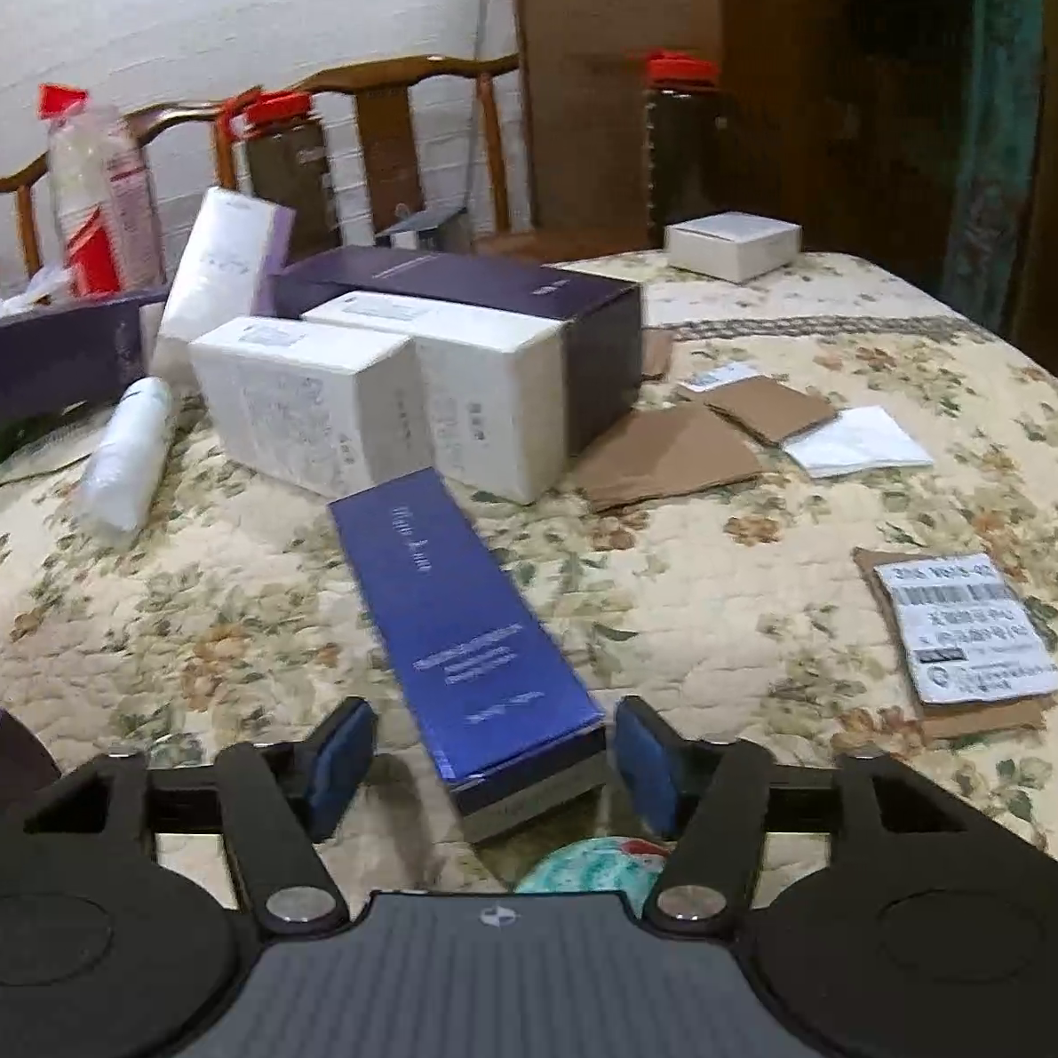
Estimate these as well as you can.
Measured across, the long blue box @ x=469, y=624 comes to 0.030 metres.
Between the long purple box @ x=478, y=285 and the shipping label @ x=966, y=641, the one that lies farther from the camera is the long purple box.
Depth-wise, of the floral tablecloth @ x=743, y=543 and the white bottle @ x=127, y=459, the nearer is the floral tablecloth.
